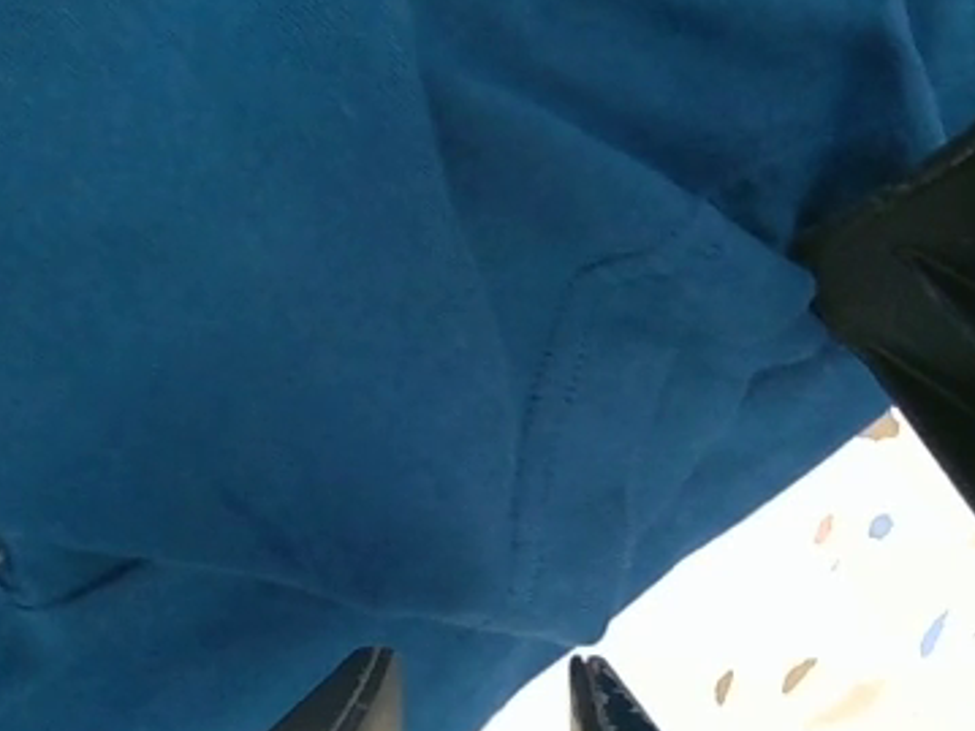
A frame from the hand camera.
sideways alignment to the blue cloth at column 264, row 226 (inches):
1.1 to the left
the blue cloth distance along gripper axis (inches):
1.5
